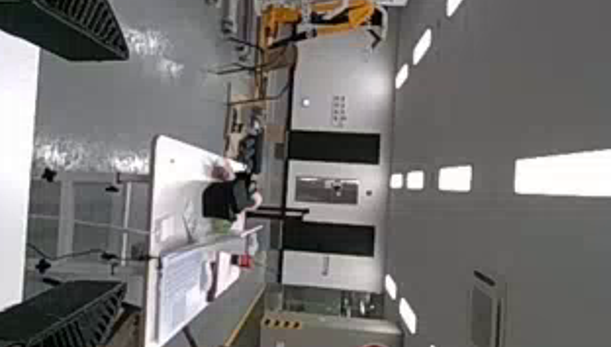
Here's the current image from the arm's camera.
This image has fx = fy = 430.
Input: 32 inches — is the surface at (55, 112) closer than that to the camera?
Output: no
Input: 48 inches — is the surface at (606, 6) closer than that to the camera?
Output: no
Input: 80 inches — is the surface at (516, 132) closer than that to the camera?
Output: no
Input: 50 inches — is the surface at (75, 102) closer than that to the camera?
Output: no
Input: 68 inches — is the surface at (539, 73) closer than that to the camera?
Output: no
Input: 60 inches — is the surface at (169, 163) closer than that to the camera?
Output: yes
